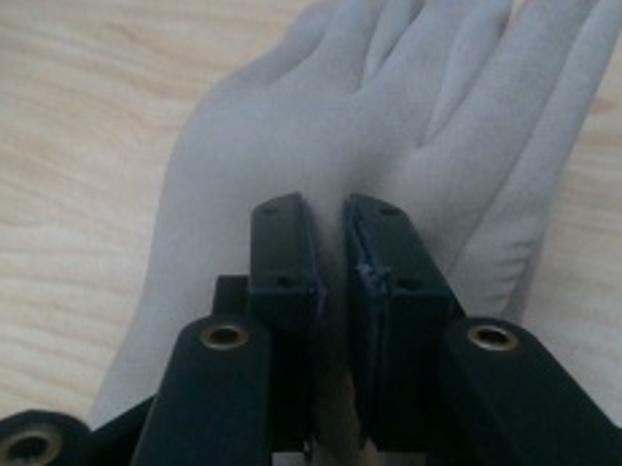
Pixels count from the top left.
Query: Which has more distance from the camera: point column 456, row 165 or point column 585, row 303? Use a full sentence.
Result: Of the pair point column 585, row 303 and point column 456, row 165, the one farther out is point column 585, row 303.
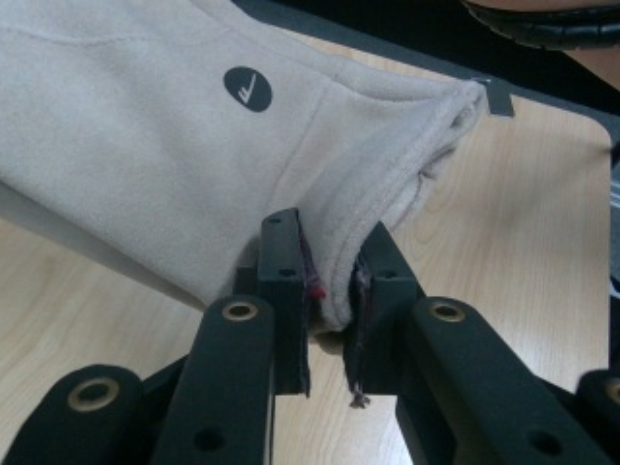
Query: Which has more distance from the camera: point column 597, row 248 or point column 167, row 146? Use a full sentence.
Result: Of the pair point column 167, row 146 and point column 597, row 248, the one farther out is point column 597, row 248.
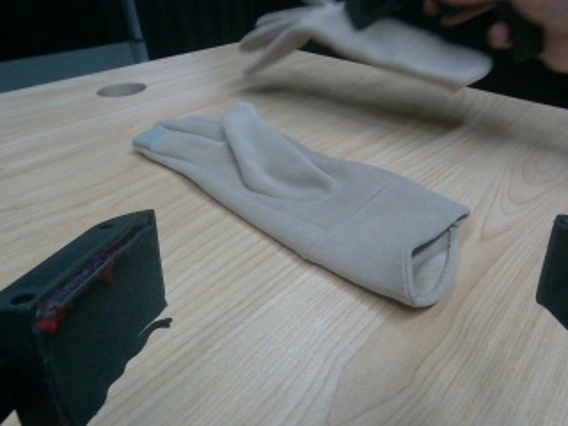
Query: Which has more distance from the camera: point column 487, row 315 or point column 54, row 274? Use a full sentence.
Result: Of the pair point column 54, row 274 and point column 487, row 315, the one farther out is point column 487, row 315.
